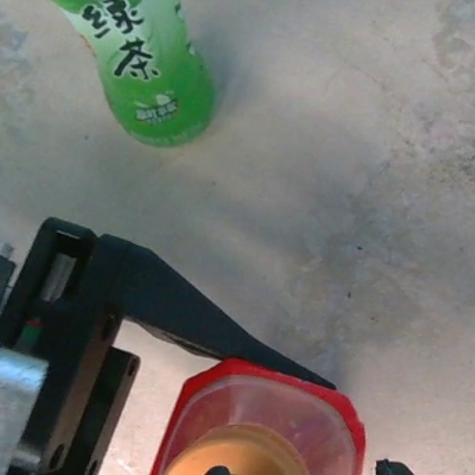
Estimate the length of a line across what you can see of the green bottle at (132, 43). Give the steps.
Actual span: about 5.2 cm
Opposite edges: (98, 65), (182, 12)
Apparent span = sqrt((182 - 98)^2 + (65 - 12)^2) = 99 px
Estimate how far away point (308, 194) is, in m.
0.35
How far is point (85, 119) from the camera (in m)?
0.37
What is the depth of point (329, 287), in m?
0.34
